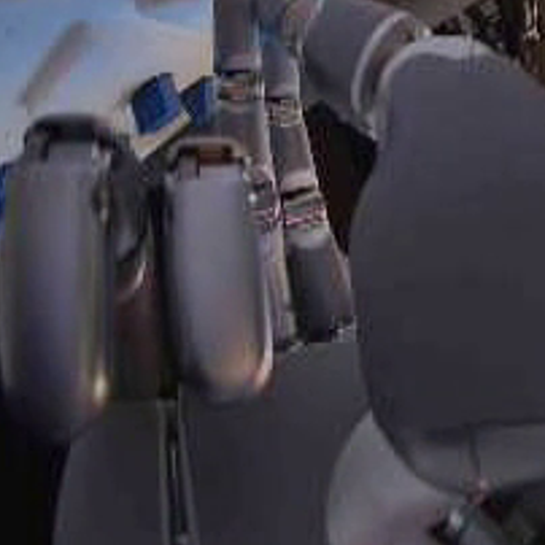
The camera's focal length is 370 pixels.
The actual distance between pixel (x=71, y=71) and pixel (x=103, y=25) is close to 3 cm.
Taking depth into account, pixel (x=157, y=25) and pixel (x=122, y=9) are 2 cm apart.
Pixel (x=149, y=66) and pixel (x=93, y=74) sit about 3 cm from each other.
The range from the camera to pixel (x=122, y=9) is 11 cm.
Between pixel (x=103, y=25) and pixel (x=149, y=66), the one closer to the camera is pixel (x=103, y=25).
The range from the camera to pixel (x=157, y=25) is 13 cm.
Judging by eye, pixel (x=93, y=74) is 14 cm from the camera.
